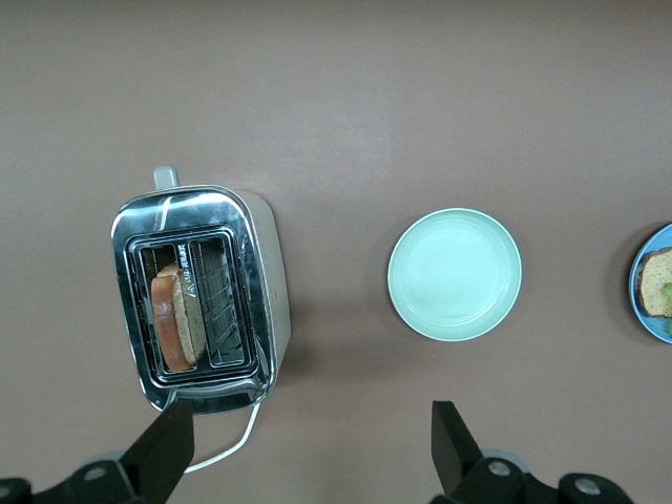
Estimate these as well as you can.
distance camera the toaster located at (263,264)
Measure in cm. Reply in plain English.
Along the camera's viewing axis, the toaster located at (263,264) is 43.6 cm out.
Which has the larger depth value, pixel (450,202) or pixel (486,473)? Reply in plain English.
From the camera's viewpoint, the farther of pixel (450,202) and pixel (486,473) is pixel (450,202).
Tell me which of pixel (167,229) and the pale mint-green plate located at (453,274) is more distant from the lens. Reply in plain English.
Of pixel (167,229) and the pale mint-green plate located at (453,274), the one sitting further away is the pale mint-green plate located at (453,274).
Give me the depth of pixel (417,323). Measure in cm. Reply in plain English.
Pixel (417,323) lies at roughly 60.8 cm from the camera.
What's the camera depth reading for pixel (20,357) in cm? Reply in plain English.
The depth of pixel (20,357) is 61.7 cm.
